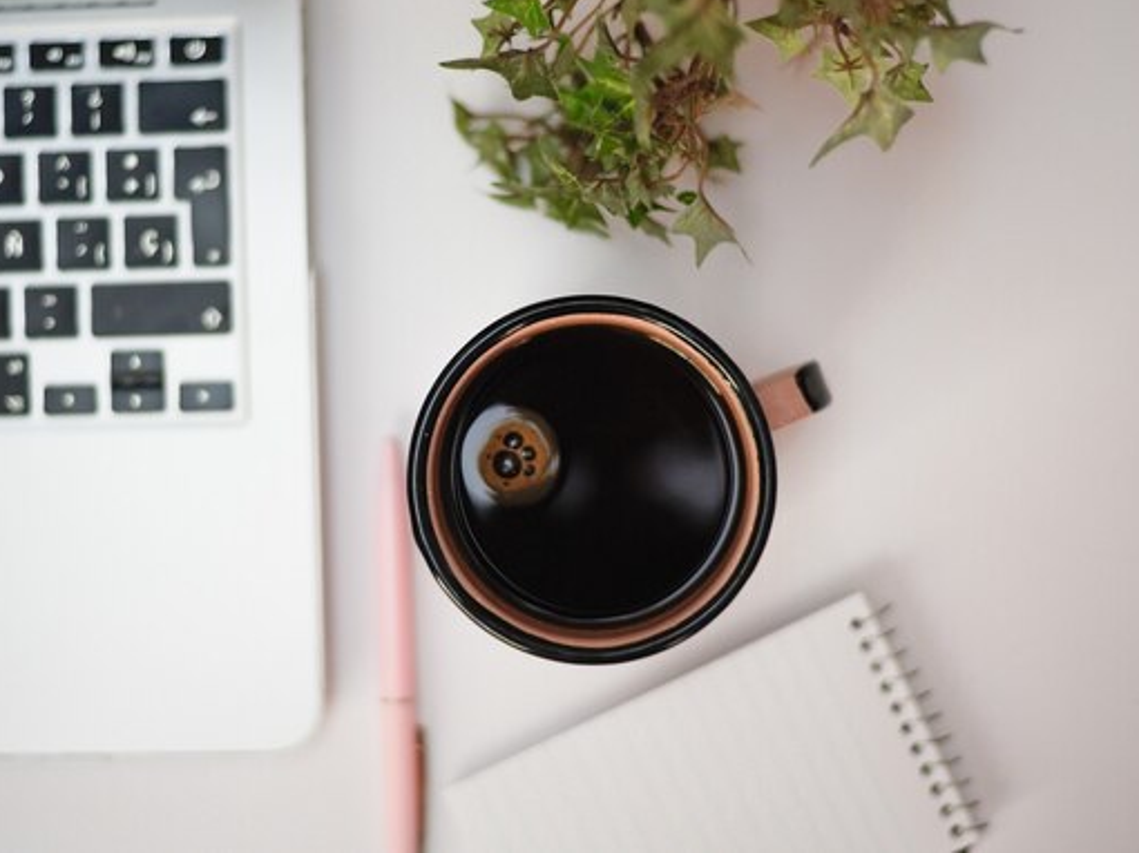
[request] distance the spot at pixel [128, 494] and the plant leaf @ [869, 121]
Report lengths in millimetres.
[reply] 232
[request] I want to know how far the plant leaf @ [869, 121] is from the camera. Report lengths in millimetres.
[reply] 452
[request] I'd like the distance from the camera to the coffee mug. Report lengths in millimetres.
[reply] 526
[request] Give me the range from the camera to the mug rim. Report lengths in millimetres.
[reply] 491
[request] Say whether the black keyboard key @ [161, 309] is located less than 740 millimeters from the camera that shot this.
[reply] yes
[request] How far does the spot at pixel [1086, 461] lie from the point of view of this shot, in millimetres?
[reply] 558
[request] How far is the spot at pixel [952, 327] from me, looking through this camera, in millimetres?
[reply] 554
